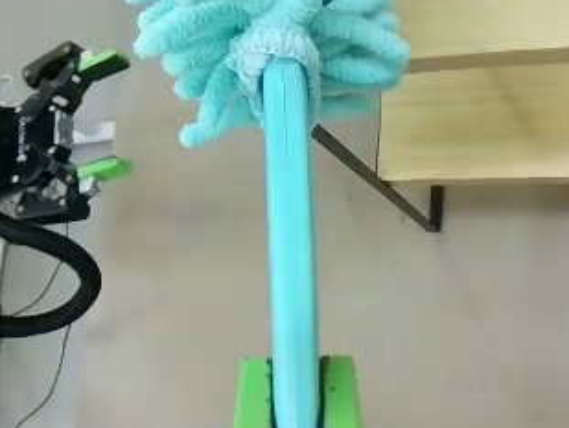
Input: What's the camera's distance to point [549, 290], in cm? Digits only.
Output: 53.2
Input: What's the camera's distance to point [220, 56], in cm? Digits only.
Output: 15.5
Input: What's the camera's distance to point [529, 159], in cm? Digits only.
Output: 42.0
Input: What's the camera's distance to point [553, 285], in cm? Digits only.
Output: 53.1
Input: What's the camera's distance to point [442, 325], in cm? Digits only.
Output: 57.7
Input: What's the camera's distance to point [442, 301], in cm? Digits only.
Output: 58.1
